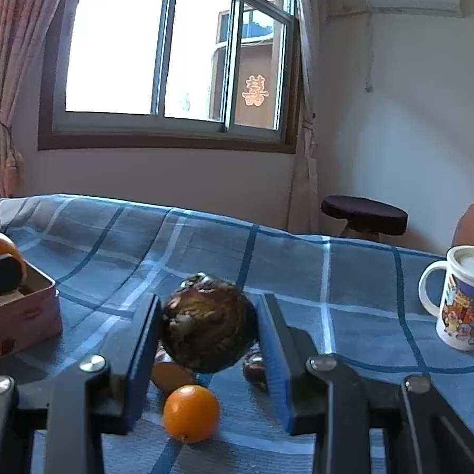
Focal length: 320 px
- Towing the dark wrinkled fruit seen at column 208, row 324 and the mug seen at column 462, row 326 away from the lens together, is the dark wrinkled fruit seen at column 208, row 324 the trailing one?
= yes
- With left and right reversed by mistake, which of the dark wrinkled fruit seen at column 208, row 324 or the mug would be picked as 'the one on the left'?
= the mug
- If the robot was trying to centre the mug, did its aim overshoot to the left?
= yes
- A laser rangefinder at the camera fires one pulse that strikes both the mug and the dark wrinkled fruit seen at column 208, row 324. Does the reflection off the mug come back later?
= yes
